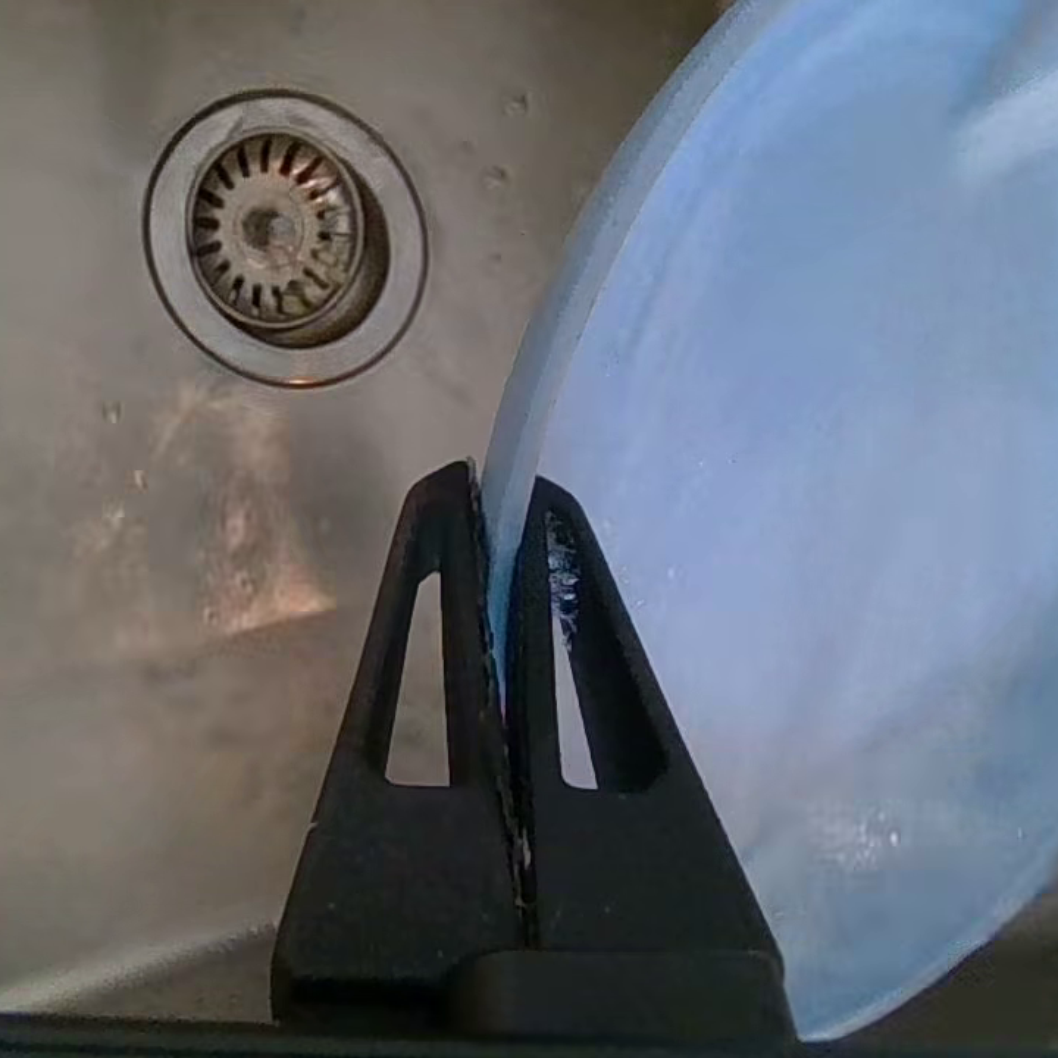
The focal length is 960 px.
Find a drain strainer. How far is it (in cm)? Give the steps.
Pixel: (282, 200)
Edges: (218, 105), (352, 373)
Span in pixels = √((352 - 218)² + (373 - 105)²) = 300 px
Real span ≈ 11.9 cm
Depth = focal length · real span / span in pixels = 960 · 11.9 / 300 = 38.1 cm
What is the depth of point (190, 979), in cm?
37.2
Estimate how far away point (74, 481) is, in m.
0.367
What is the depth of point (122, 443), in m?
0.373
